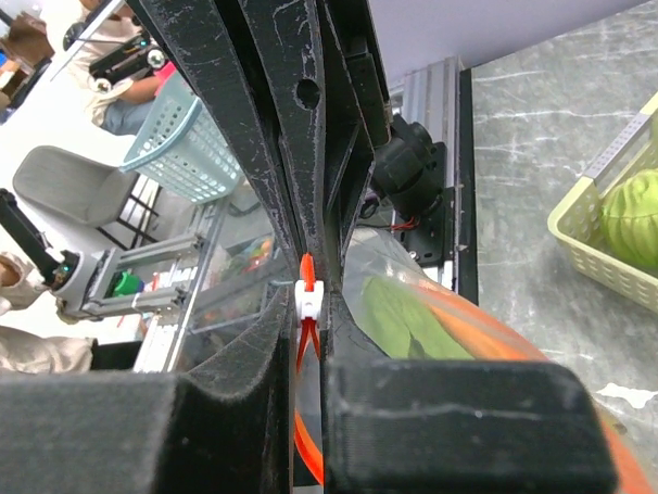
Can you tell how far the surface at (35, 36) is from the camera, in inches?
102.6 inches
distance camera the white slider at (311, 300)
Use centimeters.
12.8 centimeters
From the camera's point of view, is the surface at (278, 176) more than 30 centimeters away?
no
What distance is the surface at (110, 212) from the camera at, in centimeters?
224.7 centimeters
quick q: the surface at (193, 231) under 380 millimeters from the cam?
no
